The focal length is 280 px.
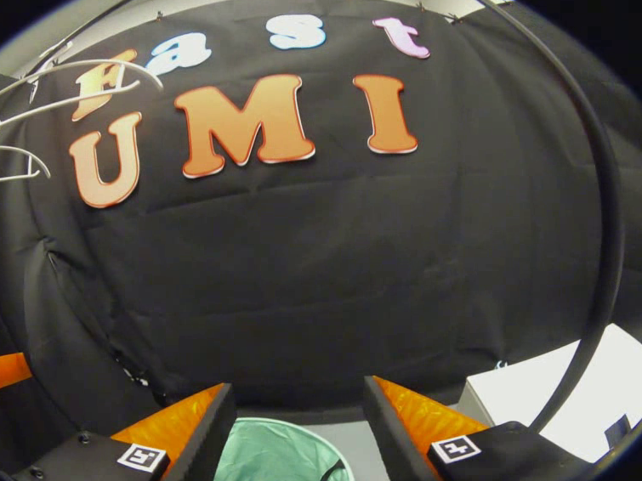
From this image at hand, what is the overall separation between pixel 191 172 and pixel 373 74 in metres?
0.682

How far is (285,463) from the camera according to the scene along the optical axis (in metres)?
0.421

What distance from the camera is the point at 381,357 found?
871mm

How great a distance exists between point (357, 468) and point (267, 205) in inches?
43.41

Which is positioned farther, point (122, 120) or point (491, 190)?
point (491, 190)

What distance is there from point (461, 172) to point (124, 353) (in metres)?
1.425

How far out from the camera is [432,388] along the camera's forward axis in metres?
0.911

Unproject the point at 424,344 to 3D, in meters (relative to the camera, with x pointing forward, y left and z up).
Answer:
(0.876, -0.390, -0.415)

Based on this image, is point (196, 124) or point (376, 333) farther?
point (376, 333)

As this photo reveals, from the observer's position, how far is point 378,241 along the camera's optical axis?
0.814 metres

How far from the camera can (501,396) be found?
32.9 cm

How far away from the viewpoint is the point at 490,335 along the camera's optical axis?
88.8 cm

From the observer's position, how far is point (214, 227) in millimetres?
742

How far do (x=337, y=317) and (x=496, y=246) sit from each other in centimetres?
64.1

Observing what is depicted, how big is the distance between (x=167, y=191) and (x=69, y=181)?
428 mm

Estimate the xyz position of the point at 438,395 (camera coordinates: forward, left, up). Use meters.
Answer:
(0.906, -0.527, -0.719)

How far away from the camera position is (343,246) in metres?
0.804

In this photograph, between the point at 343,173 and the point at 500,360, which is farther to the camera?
the point at 500,360

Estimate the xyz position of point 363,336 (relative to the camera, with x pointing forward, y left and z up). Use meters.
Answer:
(0.852, -0.149, -0.361)

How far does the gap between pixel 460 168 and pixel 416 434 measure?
0.921 metres

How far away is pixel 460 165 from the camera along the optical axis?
80.3cm
